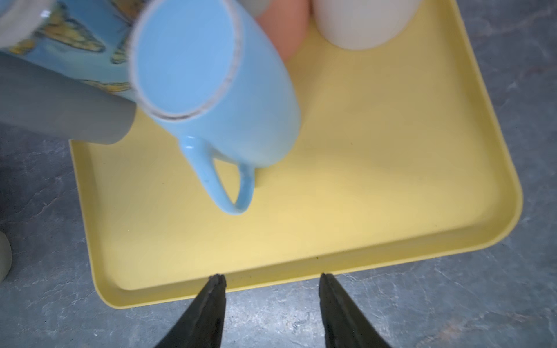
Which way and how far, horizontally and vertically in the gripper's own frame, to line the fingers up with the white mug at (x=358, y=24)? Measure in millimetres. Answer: Right 62 mm and up 113 mm.
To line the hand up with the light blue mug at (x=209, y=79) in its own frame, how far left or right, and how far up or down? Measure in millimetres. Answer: Left 24 mm and up 84 mm.
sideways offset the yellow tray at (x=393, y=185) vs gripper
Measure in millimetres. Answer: Right 98 mm.
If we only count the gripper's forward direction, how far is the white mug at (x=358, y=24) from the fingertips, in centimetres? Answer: ~10.1 cm.
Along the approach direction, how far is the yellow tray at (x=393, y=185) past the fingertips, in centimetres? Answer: ~7.1 cm.
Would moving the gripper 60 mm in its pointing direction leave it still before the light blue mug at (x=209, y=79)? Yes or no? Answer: No.
